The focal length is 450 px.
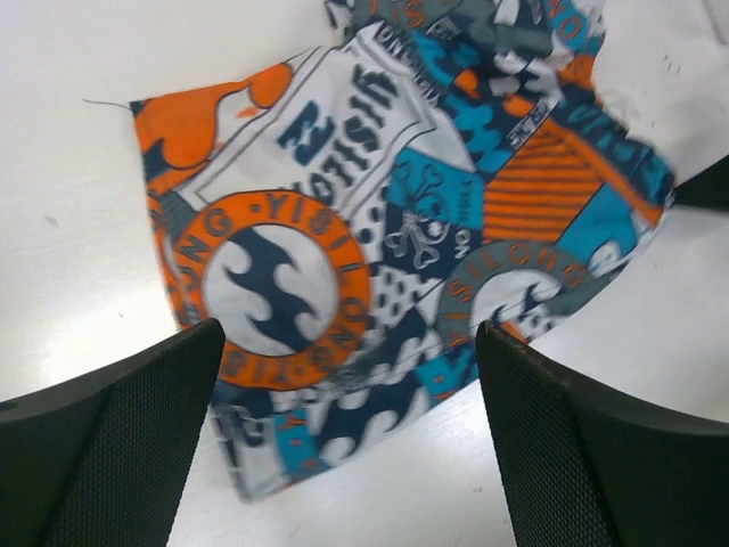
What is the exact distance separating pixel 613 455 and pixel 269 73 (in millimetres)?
361

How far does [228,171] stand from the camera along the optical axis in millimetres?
337

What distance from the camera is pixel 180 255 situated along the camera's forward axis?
12.88 inches

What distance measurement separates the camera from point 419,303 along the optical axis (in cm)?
36.6

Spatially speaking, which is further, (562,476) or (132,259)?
(132,259)

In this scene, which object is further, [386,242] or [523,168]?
[523,168]

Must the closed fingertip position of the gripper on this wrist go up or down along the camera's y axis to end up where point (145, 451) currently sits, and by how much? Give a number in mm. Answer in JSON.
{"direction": "down", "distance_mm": 21}

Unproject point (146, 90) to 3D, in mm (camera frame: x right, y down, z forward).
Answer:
(-169, -145, 344)

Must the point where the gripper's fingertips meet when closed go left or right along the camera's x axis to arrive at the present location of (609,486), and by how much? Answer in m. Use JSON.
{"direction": "right", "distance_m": 0.043}

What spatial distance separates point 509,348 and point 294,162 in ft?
0.890

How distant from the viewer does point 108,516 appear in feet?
0.276

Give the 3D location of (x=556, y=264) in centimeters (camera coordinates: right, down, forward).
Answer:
(17.0, -1.1, 39.4)

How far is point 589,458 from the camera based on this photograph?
0.073 metres

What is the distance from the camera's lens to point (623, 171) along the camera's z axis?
0.410 meters

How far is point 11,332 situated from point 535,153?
436 mm

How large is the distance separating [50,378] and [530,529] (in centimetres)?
33.0

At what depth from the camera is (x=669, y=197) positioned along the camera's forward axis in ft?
1.355

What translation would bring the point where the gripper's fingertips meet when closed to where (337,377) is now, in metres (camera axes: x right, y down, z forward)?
(-0.015, 0.061, 0.200)

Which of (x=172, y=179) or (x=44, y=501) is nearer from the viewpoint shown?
(x=44, y=501)

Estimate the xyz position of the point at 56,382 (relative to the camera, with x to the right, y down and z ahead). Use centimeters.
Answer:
(-21.4, 7.3, 30.8)

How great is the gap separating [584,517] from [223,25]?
0.413 meters

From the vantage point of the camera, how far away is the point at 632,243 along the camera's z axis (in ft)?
1.339

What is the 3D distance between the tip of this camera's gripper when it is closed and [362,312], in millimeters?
204

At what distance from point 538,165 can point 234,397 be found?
1.065 ft

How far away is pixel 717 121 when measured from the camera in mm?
534
